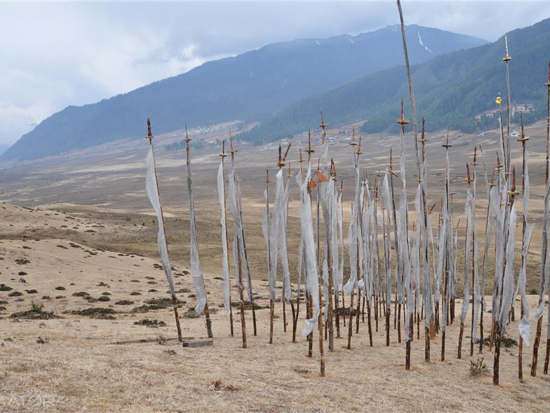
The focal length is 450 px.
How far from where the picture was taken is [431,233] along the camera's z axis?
16.3 meters

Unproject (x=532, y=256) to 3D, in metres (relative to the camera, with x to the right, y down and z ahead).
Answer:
(16.98, 3.29, 30.05)

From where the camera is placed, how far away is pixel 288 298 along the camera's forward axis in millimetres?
13912

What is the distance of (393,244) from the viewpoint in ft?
121

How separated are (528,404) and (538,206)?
4502 cm

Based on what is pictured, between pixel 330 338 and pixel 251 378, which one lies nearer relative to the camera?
pixel 251 378

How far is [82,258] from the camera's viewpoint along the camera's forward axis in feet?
93.1

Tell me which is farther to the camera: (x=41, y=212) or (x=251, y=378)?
(x=41, y=212)

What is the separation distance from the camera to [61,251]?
2920 cm

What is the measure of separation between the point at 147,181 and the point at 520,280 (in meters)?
9.44

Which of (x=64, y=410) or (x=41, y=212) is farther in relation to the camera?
(x=41, y=212)

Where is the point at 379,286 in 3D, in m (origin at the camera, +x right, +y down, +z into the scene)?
(4.06, 3.12, 17.51)

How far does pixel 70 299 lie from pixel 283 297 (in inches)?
429

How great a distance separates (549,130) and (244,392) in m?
8.40

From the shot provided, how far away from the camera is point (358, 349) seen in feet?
43.2

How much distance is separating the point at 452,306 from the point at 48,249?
24.7 m

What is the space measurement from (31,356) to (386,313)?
9.41 metres

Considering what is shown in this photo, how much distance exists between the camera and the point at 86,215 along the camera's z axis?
48.1 m

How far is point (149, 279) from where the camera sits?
82.7 ft

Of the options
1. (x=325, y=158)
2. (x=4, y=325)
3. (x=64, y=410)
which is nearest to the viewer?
(x=64, y=410)

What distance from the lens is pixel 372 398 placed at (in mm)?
8655

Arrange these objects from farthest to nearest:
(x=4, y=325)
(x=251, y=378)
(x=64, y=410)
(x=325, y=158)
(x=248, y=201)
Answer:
(x=248, y=201) > (x=4, y=325) > (x=325, y=158) > (x=251, y=378) > (x=64, y=410)

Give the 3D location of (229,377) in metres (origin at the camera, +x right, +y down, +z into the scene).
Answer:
(-0.94, 3.51, 9.22)
